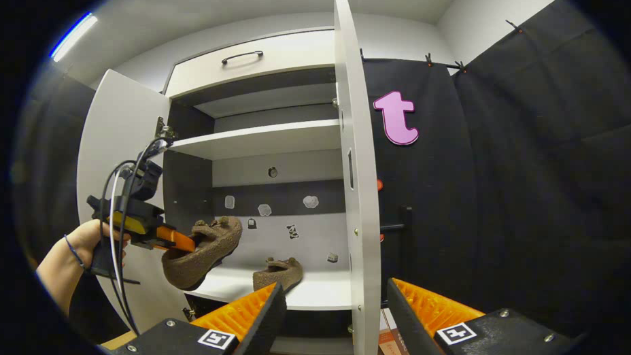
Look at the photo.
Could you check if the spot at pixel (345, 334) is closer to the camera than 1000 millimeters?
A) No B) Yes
B) Yes
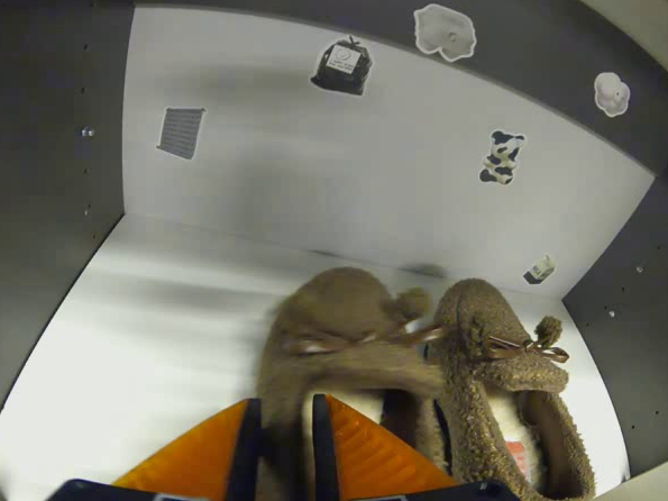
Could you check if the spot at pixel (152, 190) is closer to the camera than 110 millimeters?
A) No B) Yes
A) No
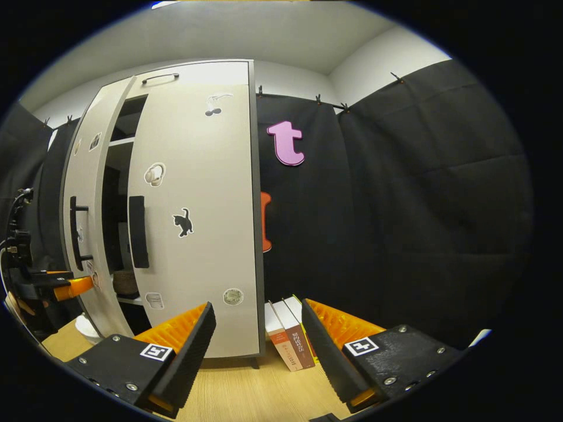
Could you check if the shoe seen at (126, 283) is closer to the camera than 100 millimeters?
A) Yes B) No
B) No
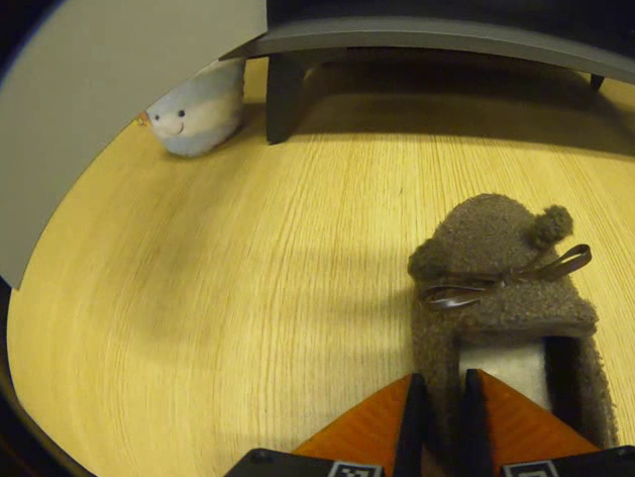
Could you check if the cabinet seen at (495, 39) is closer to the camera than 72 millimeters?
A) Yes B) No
B) No
